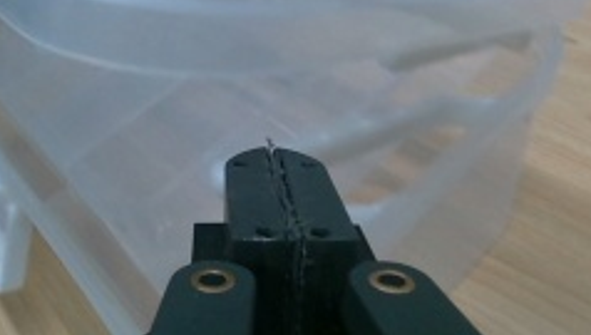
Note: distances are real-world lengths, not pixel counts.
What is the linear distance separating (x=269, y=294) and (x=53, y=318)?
236 mm

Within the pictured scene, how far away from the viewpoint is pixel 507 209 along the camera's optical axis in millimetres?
259

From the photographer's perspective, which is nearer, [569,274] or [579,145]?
[569,274]

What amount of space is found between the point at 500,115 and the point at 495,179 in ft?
0.157

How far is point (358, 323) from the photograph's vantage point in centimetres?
7.0

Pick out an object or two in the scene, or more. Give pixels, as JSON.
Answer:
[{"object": "box wall", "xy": [259, 70]}]

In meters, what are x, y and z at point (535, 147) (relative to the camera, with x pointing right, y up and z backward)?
(0.122, 0.010, -0.297)

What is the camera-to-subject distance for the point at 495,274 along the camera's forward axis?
10.01 inches

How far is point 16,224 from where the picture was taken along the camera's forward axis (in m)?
0.213

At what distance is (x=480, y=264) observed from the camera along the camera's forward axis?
259mm

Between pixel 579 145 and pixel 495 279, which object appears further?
pixel 579 145

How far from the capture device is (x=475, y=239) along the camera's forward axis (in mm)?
243

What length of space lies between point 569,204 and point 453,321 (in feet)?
0.761

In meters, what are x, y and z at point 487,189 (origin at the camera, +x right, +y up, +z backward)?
(0.075, -0.009, -0.224)

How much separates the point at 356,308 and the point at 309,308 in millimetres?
13

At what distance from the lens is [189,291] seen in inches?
2.73

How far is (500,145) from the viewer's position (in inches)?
8.31
